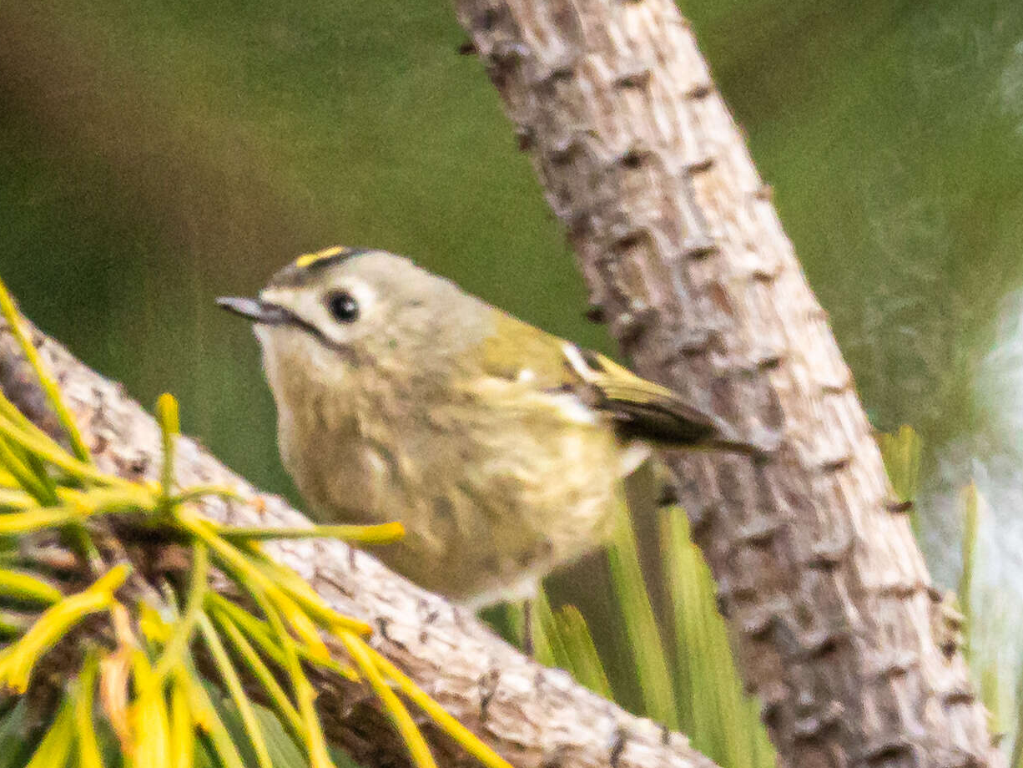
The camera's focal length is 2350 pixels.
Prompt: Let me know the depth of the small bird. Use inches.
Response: 16.1 inches.

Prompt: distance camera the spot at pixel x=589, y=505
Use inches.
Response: 16.3 inches.

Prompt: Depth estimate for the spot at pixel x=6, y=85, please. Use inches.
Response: 16.6 inches.

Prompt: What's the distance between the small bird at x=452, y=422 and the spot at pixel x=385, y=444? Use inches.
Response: 0.5 inches.

